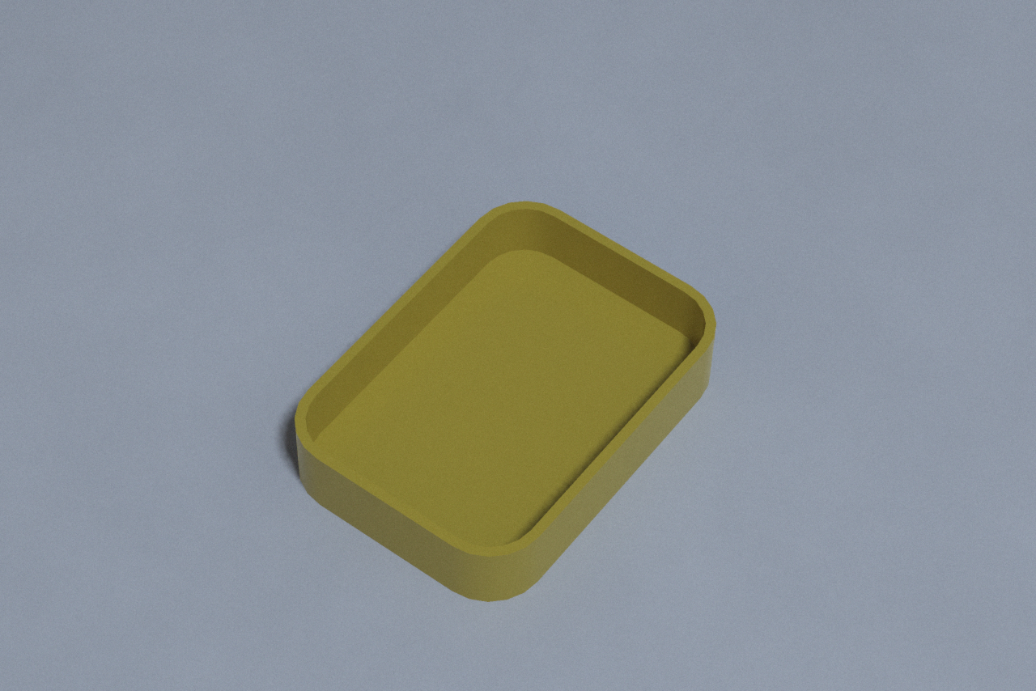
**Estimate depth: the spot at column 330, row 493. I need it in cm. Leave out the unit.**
60.1

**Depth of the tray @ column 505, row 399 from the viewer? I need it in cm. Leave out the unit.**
62.3

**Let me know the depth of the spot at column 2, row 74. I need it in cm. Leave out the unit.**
68.6

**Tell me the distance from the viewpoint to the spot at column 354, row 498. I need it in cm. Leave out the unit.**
59.5

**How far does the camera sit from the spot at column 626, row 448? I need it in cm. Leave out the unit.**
60.1

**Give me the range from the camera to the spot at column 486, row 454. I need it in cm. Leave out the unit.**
61.3

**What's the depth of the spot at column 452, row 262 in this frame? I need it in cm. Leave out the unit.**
62.9

